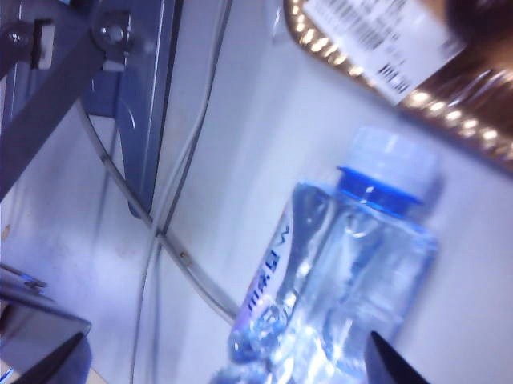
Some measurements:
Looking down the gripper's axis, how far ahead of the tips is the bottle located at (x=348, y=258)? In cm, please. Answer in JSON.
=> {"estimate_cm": 4.7}
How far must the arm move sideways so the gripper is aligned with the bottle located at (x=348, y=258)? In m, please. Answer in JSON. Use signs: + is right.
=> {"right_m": 0.042}
